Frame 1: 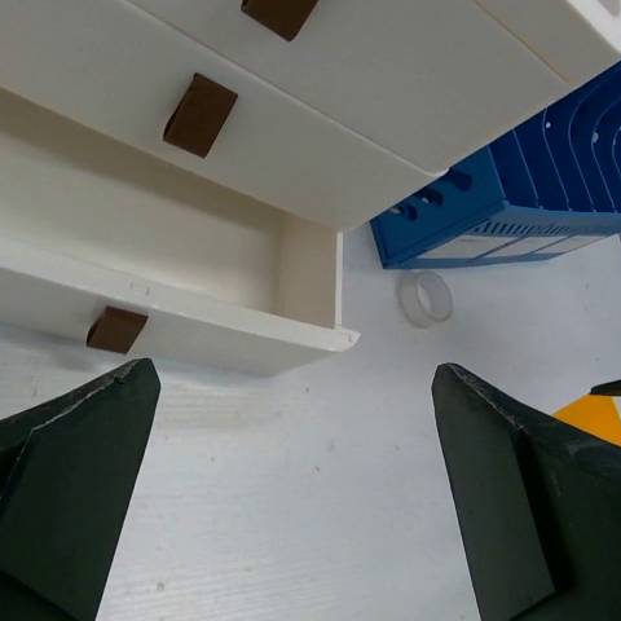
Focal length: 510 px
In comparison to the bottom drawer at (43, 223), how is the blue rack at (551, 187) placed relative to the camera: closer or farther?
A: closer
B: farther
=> B
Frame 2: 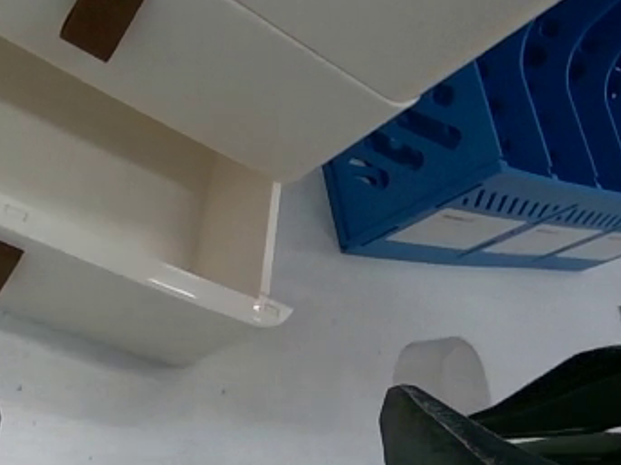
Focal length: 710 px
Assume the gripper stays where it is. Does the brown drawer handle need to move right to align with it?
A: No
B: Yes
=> B
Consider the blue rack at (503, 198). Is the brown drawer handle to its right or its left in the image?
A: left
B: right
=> A
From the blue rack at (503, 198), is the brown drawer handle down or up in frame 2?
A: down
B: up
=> B
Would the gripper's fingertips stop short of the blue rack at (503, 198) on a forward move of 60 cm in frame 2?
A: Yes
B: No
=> B
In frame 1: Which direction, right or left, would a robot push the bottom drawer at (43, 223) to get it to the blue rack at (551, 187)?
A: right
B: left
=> A
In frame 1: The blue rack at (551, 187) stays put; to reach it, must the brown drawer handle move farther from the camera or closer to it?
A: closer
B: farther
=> B
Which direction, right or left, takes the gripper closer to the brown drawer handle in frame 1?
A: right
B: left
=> B
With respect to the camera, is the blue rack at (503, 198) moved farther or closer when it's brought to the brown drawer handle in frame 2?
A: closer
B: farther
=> A
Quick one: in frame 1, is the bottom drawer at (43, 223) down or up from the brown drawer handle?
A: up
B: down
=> B
